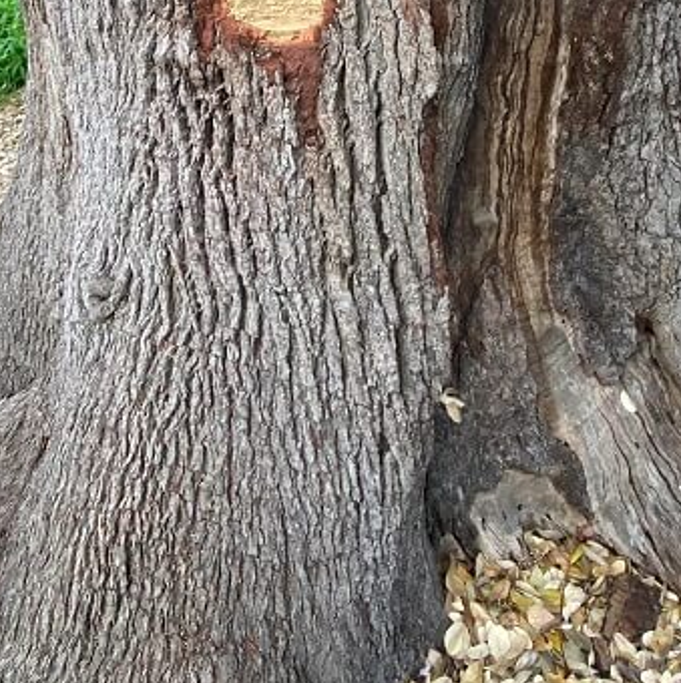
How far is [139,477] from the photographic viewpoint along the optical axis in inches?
69.8

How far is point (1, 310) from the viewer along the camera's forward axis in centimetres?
233

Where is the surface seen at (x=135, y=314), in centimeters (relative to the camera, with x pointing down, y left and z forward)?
(-5, 35, 181)

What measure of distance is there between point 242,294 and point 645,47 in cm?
89

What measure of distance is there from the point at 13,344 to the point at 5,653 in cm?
77

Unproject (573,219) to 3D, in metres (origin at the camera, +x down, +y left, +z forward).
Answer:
(-0.23, -0.45, 2.05)

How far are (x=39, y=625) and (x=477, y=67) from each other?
1.18m

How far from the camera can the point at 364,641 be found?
1.83m

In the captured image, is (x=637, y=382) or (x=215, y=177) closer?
(x=215, y=177)

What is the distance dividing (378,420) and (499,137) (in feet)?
1.82

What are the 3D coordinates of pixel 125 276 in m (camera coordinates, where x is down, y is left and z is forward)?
(-0.11, 0.37, 1.81)

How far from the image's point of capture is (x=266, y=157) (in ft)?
5.43

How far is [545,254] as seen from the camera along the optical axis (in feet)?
6.60

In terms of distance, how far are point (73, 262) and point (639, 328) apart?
44.0 inches

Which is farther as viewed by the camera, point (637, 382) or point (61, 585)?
point (637, 382)

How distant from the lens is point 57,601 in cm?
174

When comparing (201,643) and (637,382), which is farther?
(637,382)

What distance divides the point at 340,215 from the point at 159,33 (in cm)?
39

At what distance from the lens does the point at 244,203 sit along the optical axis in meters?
1.70

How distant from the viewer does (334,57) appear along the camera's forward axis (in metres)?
1.58

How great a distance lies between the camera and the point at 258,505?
178 centimetres
